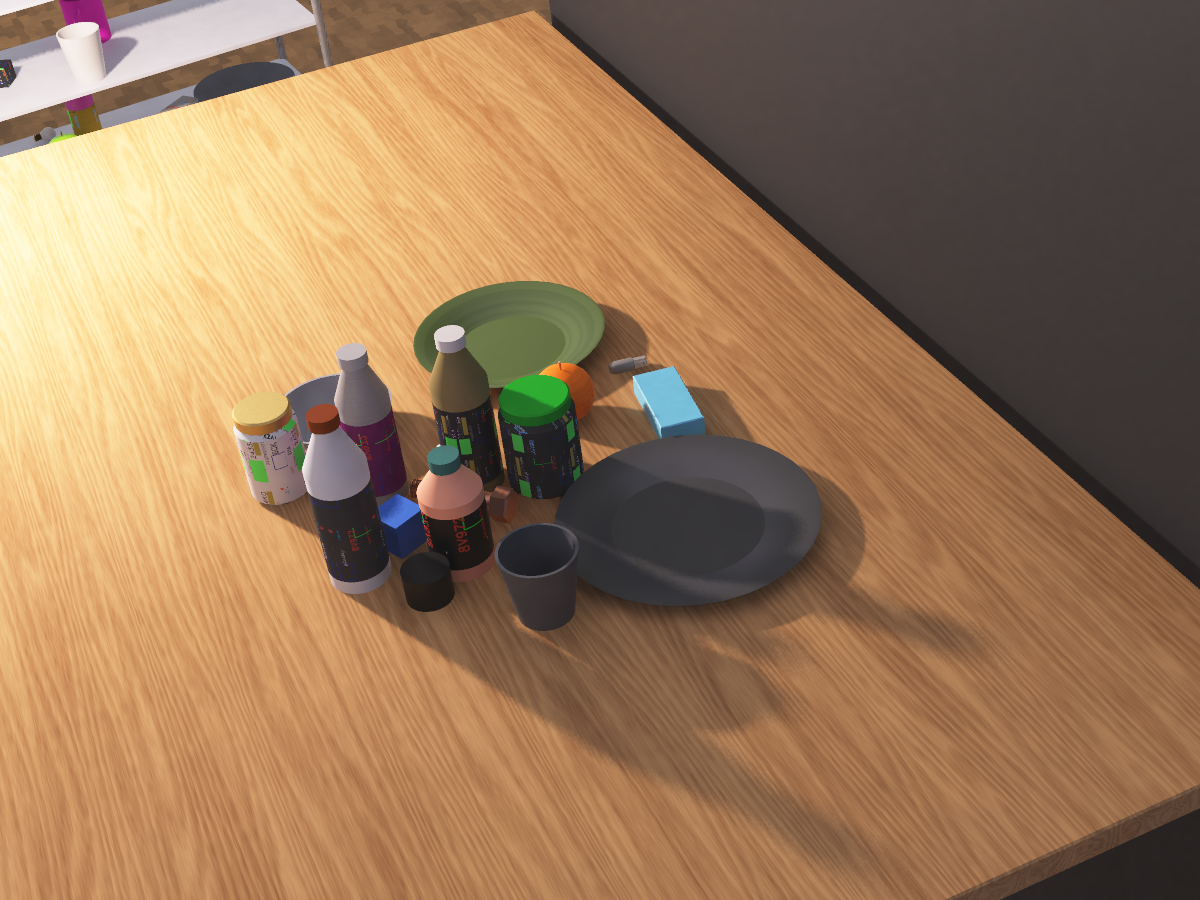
From this vantage point, how far off is the cube at (402, 526)?
about 1.71 metres

If I'm looking through this camera, how far away is the bottle at (344, 505)?
about 1.63 metres

Looking at this photo, would you say the cylinder at (427, 581) is nearer to the camera than the plug at (627, 364)?
yep

point (624, 275) vs point (326, 469), which is further away
point (624, 275)

Quick sanity check: point (668, 451) more than 4 metres out from the camera?
nope

Check whether the distance from the camera to point (1109, 147) exceeds 0.7 metres.
yep

how far away is point (463, 430) from the camera in this shot
about 1.74 metres

